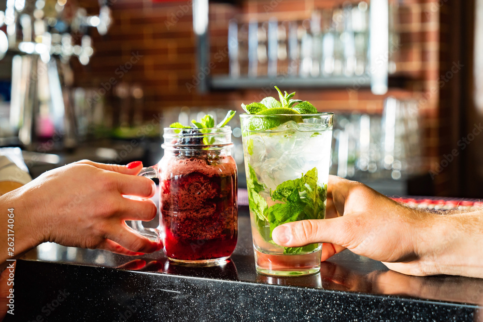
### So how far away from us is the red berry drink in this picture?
75.8 cm

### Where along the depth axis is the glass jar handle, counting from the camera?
80.7 cm

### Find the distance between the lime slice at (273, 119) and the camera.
72.3 cm

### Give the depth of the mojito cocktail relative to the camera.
72.3 cm

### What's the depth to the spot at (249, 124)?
73.7 cm

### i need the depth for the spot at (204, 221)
75.9 cm

